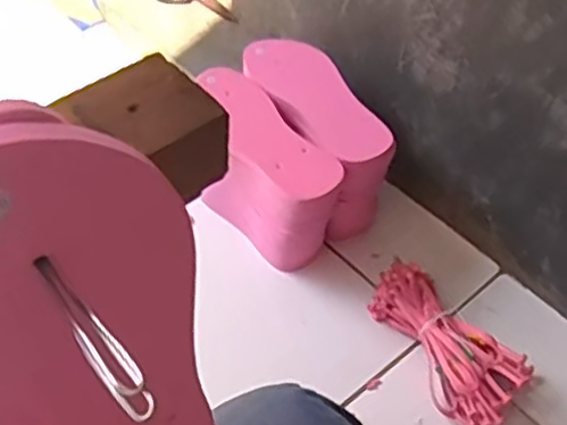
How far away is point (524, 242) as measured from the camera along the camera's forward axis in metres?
0.878

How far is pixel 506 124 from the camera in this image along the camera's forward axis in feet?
2.673

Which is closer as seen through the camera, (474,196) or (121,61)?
(474,196)

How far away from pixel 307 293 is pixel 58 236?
0.690 m

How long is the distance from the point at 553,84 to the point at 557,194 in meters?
0.131

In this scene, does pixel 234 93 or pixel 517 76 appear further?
pixel 234 93

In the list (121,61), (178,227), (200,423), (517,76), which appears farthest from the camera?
(121,61)

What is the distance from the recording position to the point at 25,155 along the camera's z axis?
23.1cm

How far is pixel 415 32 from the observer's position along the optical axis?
0.852 metres

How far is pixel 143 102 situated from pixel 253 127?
54.2 cm

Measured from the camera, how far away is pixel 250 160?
0.818 m

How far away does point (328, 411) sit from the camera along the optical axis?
49.0 cm

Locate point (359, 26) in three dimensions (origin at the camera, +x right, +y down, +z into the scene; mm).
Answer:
(93, -228, 921)

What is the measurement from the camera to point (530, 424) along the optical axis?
799mm

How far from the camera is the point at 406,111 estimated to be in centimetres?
93.1

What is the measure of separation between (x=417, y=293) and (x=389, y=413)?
0.449 ft

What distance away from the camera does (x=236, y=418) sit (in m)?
0.470

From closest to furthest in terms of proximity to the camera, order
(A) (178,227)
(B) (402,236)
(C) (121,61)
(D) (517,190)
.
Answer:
1. (A) (178,227)
2. (D) (517,190)
3. (B) (402,236)
4. (C) (121,61)

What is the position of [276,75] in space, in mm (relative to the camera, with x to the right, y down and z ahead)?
(-8, -167, 911)

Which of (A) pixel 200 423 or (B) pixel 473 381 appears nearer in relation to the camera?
(A) pixel 200 423

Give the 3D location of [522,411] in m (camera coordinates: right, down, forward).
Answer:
(0.257, 0.215, 0.808)

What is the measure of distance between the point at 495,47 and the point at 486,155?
13.5 centimetres

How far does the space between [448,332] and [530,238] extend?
152 mm
